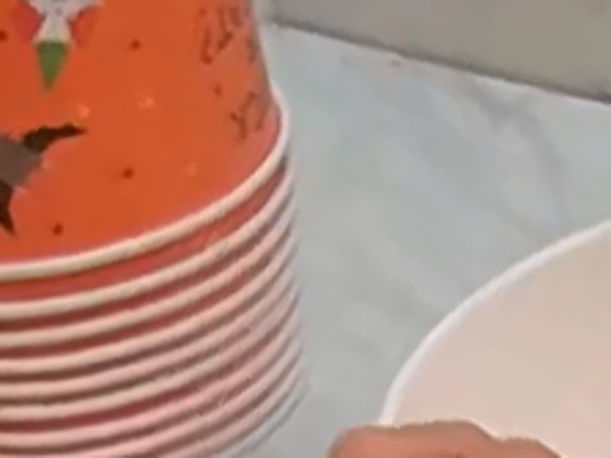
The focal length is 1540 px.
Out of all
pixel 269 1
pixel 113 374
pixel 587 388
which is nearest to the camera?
pixel 587 388

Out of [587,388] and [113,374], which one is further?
[113,374]

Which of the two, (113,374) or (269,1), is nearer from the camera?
(113,374)

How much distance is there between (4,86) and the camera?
44.0cm

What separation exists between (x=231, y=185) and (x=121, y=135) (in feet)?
0.14

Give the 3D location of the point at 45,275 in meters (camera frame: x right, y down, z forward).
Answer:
(-0.079, 0.014, 0.462)

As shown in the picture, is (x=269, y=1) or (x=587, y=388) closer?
(x=587, y=388)

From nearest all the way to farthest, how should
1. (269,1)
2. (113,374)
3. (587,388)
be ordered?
1. (587,388)
2. (113,374)
3. (269,1)

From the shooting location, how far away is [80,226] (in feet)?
1.51

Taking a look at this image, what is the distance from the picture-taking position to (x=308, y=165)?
0.66 metres

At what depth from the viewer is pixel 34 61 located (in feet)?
1.44

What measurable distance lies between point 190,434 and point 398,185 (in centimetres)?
19.3

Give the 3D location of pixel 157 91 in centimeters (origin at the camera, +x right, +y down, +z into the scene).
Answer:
(-4.4, -4.1, 45.8)

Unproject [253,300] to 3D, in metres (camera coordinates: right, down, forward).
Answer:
(-0.017, 0.023, 0.507)

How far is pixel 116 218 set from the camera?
0.47 m

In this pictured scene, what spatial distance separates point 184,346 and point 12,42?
11.8cm

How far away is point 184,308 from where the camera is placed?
1.594 feet

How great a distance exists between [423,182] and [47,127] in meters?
0.25

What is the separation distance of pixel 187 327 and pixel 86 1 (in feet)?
0.37

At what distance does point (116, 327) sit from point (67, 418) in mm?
38

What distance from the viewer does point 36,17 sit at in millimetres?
433

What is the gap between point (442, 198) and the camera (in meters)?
0.66

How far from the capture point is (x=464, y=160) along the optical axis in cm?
68.5
